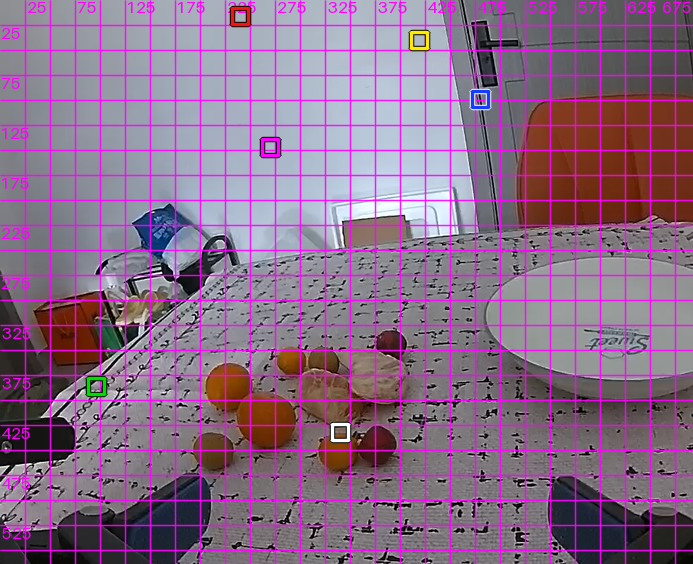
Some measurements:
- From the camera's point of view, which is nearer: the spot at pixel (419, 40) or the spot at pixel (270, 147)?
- The spot at pixel (419, 40).
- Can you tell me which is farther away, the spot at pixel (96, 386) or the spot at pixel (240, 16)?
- The spot at pixel (240, 16).
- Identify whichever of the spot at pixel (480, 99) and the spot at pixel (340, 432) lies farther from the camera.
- The spot at pixel (480, 99).
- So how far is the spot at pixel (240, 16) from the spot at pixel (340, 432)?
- Approx. 189 cm.
